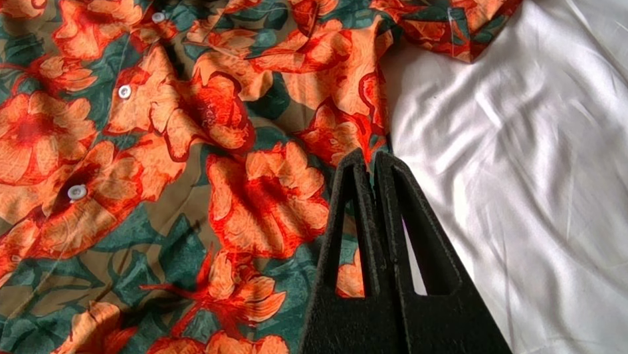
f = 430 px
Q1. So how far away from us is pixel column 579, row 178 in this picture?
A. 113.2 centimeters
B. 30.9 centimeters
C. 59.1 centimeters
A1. B

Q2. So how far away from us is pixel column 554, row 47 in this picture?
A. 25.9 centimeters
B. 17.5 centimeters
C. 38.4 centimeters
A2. C

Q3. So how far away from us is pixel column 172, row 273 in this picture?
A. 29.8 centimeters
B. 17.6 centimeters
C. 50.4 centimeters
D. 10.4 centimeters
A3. A

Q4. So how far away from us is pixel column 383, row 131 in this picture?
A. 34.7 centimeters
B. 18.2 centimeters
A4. A

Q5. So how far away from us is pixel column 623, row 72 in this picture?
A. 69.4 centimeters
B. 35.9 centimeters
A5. B

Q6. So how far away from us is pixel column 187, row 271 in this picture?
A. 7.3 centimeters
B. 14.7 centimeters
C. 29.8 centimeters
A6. C

